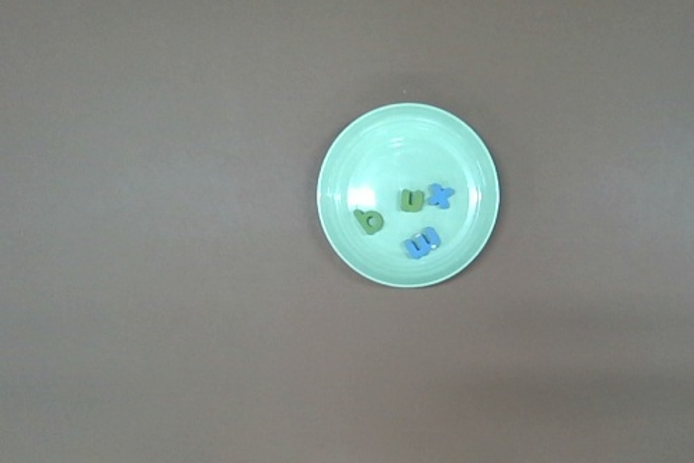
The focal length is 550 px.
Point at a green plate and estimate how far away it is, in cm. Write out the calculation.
Pixel: (403, 147)
Endpoints: (408, 103), (408, 286)
Size in pixels = 286 - 103 = 183 px
True size ~ 19.9 cm
Depth = focal length * true size / size in pixels = 550 * 19.9 / 183 = 59.8 cm
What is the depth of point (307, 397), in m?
0.651
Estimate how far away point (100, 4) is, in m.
0.599
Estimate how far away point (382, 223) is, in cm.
62.0
